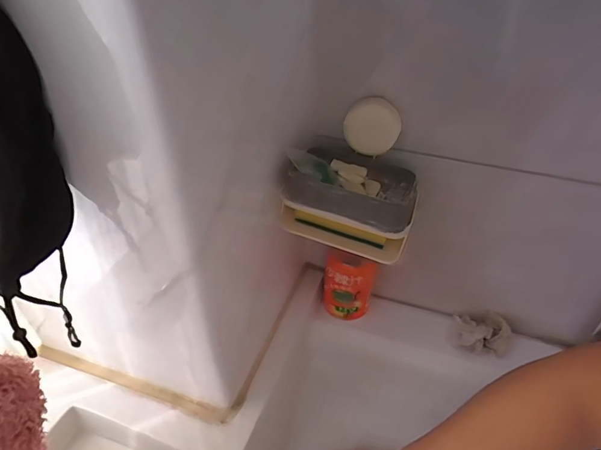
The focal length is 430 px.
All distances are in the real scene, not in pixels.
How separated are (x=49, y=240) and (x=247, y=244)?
0.837 ft

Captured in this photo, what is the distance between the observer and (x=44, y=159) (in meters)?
0.27

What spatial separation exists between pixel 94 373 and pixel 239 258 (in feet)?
0.67

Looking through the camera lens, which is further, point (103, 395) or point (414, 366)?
point (414, 366)

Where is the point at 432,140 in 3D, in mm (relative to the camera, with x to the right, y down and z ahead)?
(133, -85, 431)

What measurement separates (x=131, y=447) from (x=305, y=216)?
0.30m

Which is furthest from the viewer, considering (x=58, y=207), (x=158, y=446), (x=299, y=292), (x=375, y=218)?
(x=299, y=292)

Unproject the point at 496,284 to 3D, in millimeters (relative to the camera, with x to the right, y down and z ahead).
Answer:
(233, 71, 509)

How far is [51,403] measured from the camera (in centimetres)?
45.0

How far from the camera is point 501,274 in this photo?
0.50 metres

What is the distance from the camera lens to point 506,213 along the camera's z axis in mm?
446

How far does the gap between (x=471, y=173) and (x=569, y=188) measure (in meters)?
0.09

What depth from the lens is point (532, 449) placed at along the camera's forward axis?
380 millimetres

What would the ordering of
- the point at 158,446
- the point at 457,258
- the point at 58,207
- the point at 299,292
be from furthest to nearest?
the point at 299,292 > the point at 457,258 > the point at 158,446 > the point at 58,207

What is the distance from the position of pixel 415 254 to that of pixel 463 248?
0.06 m

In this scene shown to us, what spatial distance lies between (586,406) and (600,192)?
19.0 centimetres

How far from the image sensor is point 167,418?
0.43m

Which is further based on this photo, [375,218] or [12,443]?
[375,218]

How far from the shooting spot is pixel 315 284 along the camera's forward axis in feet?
1.90

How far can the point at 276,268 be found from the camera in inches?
21.86

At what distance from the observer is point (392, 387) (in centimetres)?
52.4

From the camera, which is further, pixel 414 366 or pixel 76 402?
pixel 414 366

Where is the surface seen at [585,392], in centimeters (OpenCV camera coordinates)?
(23.7, 14.0, 35.7)
